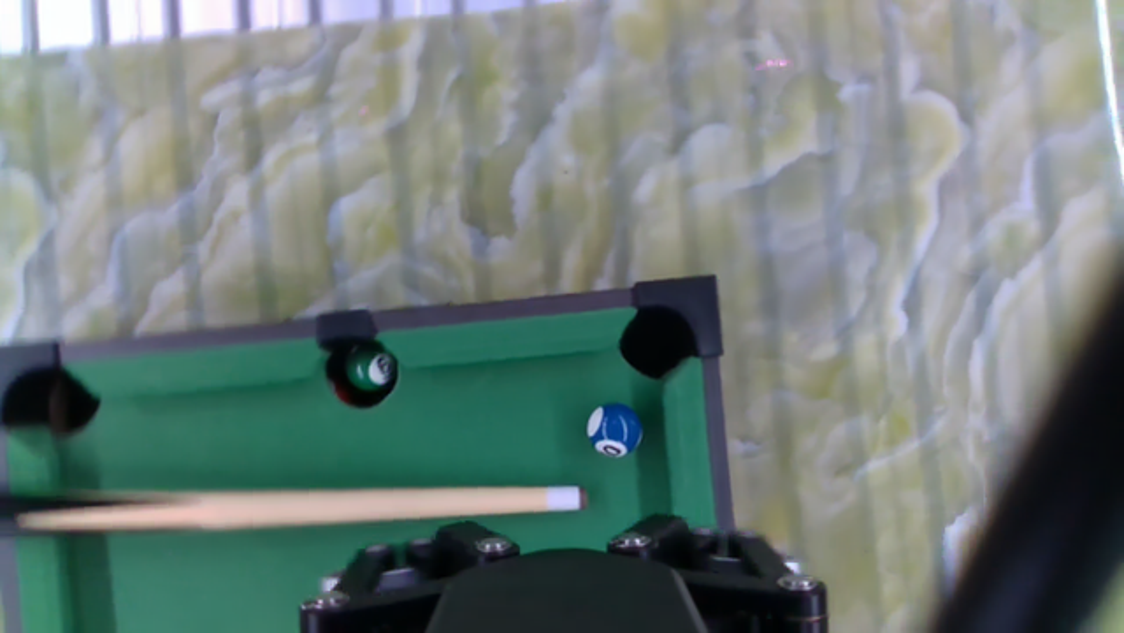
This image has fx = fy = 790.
### Looking at the picture, what's the actual width of the pool ball? In centimetres, please.
2.6 cm or so.

### i need the depth for the pool ball
In centimetres, please.
It's roughly 36.9 cm from the lens.

